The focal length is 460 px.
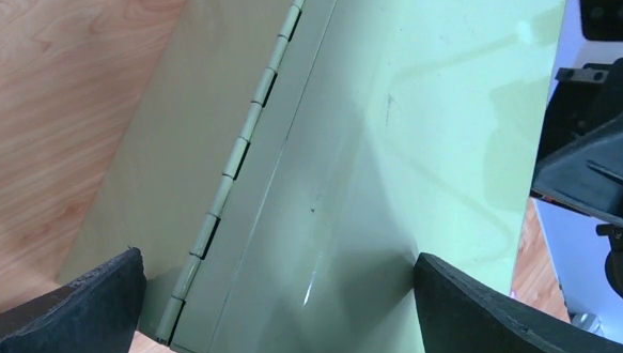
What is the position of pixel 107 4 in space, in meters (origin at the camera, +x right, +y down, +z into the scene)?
(-0.127, -0.106, 0.285)

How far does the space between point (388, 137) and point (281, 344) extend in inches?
2.93

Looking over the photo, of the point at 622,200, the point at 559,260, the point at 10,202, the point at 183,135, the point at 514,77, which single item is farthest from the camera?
the point at 559,260

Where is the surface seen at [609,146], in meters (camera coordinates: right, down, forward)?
(0.158, -0.016, 0.256)

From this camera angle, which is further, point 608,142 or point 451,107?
point 608,142

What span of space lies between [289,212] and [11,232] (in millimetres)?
190

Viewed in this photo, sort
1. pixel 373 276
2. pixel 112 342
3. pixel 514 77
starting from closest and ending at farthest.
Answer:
pixel 112 342, pixel 373 276, pixel 514 77

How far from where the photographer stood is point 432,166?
170mm

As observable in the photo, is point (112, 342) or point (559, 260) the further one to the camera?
point (559, 260)

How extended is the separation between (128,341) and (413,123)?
4.55 inches

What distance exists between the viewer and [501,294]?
0.11 metres

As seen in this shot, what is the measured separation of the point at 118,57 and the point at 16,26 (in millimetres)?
56

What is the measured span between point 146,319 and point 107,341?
0.03 m

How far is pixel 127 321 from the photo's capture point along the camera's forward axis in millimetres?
127

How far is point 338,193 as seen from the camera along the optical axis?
0.463 feet

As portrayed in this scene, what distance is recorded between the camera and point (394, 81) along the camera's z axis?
0.16 m

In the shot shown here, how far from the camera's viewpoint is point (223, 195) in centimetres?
14.2

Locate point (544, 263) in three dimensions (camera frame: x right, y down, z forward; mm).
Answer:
(299, 113, 605)

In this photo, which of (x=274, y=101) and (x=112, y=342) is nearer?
(x=112, y=342)

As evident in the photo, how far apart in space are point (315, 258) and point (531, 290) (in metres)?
0.54

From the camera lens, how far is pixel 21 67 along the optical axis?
9.89 inches

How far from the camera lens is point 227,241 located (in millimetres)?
135

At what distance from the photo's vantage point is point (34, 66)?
25.5 centimetres
